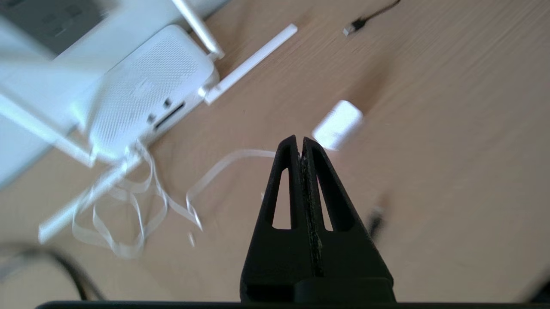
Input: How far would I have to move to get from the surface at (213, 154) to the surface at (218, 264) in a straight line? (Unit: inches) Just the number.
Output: 6.0
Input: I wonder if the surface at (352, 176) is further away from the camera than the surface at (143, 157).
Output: no
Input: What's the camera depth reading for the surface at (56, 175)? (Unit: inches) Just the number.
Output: 17.7
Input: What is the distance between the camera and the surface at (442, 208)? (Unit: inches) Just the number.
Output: 13.0
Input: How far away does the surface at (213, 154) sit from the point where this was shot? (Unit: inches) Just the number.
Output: 16.1
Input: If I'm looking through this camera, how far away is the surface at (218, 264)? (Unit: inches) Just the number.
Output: 14.3
